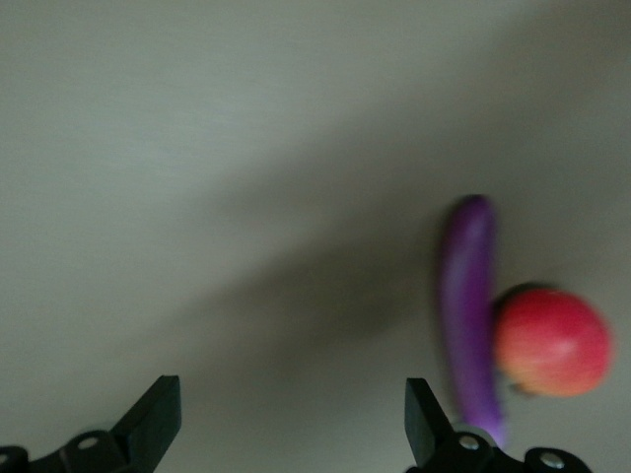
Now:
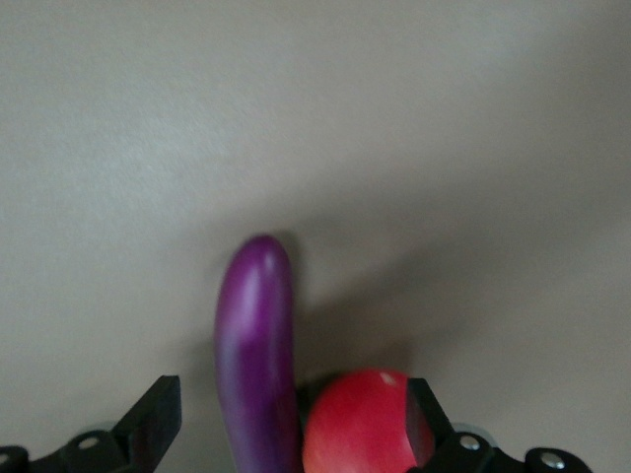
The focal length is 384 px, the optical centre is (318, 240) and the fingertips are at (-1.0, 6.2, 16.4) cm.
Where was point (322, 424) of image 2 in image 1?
[522, 322]
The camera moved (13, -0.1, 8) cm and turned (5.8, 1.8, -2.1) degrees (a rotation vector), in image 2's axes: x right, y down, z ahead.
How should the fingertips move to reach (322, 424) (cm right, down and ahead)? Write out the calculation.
Match in image 1: (522, 322)
Lens distortion: small
Corrected for the turn = (522, 322) rotated by (-5.8, -1.8, 2.1) degrees = (508, 369)
Disparity in x = 508 - 322 = 186 px
Pixels from centre = 508 - 318 = 190 px
Depth = (focal length × move right - pixels from centre × move ahead) / disparity = (384 × 13 - 190 × 8) / 186 = (4992 - 1520) / 186 = 3472 / 186 = 18.7 cm
Right of the camera = (x - centre x) × depth / focal length = (322 - 318) × 18.7 / 384 = 0.2 cm
Down from the camera = (y - centre y) × depth / focal length = (424 - 240) × 18.7 / 384 = 9.0 cm
Offset = (right, down, depth) - fingertips = (0.2, 9.0, 18.7) - (-1.0, 6.2, 16.4) = (1.2, 2.8, 2.3) cm
Would the fingertips close on that exact spot? no
